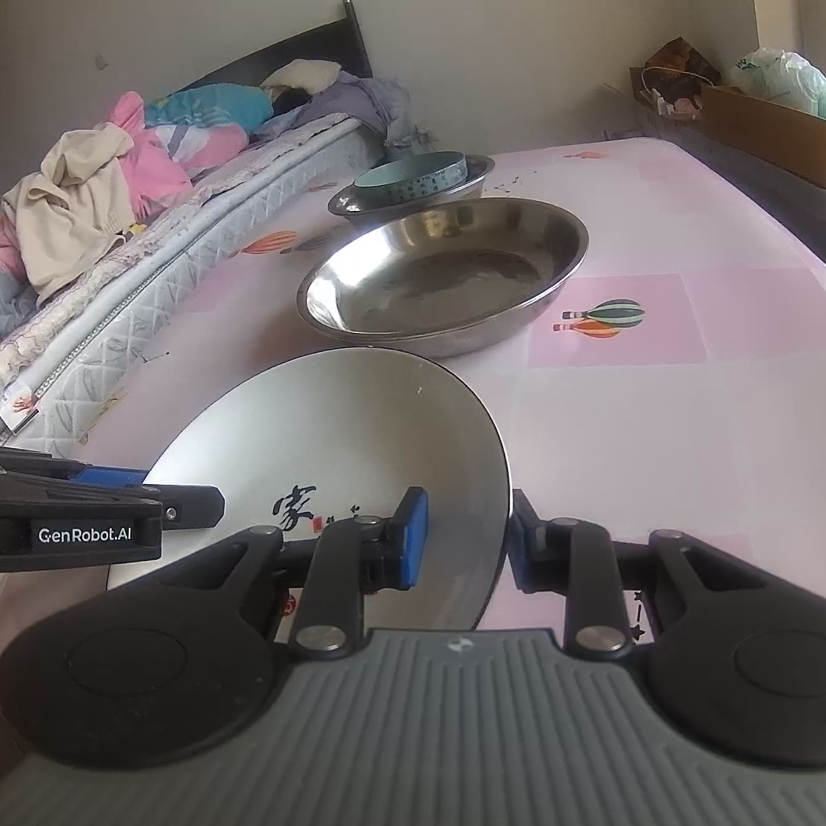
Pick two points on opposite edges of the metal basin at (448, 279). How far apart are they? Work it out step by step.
Actual size ≈ 18.0 cm
Opposite edges: (311, 325), (587, 235)
Size in the image = √((587 - 311)² + (325 - 235)²) = 290 px
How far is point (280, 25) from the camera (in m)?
1.498
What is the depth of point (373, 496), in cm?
17.6
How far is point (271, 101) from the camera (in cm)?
149.9
